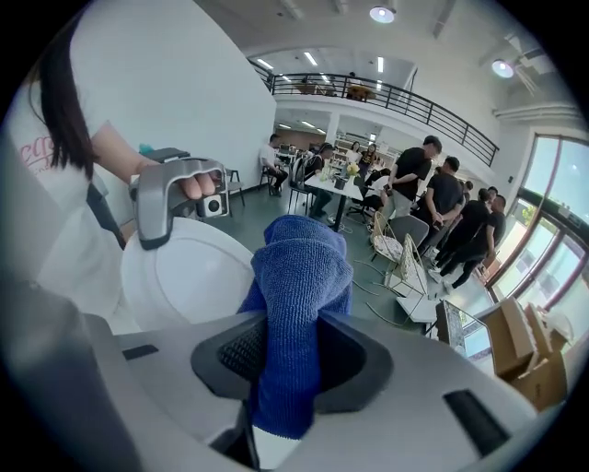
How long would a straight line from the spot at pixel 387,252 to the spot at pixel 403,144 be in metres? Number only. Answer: 4.46
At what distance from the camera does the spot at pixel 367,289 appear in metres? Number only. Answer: 1.40
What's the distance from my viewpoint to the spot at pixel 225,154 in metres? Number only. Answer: 2.04
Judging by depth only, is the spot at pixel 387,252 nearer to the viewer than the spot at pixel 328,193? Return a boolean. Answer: true
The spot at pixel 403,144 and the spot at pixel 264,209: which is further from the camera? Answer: spot at pixel 403,144
